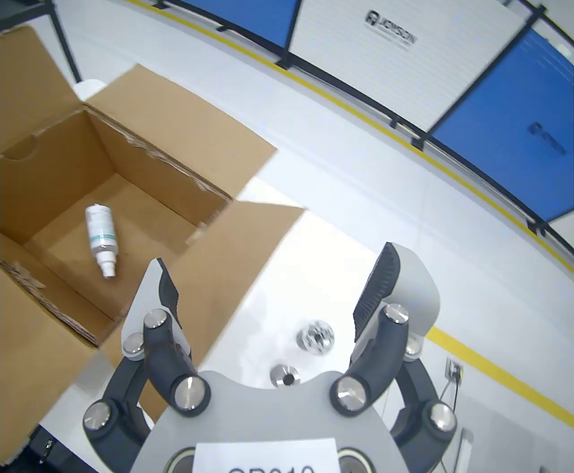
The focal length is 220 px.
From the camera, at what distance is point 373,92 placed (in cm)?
196.2

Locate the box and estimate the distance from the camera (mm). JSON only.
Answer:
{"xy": [180, 135], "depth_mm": 321}

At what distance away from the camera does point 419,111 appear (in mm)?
1891

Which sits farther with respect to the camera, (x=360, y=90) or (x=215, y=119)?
(x=360, y=90)

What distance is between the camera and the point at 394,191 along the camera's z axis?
1647mm

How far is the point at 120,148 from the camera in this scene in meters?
0.357

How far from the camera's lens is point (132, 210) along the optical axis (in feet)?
1.353

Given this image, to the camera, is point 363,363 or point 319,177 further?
point 319,177

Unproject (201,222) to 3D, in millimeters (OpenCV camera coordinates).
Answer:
(-157, -18, 403)

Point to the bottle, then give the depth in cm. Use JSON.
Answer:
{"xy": [101, 239], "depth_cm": 34.2}

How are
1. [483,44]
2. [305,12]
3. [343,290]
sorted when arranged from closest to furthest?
[343,290], [483,44], [305,12]

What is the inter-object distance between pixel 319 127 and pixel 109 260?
1.769 m

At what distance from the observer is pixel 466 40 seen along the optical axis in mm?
1382

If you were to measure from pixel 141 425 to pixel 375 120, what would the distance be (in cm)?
243.8

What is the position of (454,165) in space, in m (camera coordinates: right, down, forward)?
(1.648, -0.651, 2.043)

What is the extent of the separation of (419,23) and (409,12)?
0.355ft

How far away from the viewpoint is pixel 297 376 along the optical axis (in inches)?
12.92

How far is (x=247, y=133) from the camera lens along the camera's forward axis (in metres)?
0.345

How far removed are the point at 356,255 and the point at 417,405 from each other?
17.72 inches
